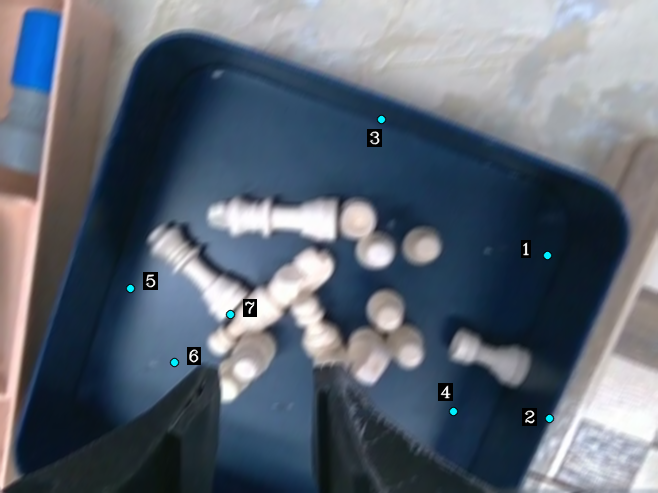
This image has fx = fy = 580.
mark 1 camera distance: 257 mm
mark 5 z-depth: 261 mm
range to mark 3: 245 mm
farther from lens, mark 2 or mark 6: Mark 6
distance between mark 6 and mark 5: 40 mm
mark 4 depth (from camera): 262 mm
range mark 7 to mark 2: 132 mm
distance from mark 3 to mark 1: 94 mm
